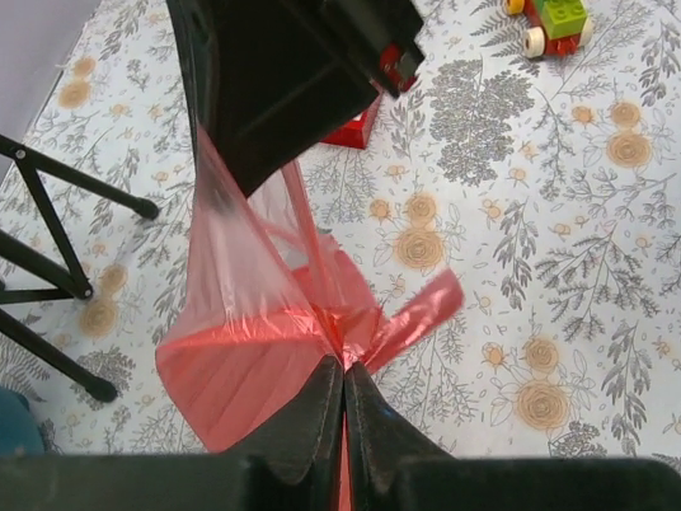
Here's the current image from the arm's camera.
* **the black tripod approach-axis distance ahead of gripper (centimeters):** 22.7
* **fingertip distance (the trash bag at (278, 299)) (centimeters):** 3.1
* **L/R offset from the fingertips to the black tripod (centimeters):** left by 25.6
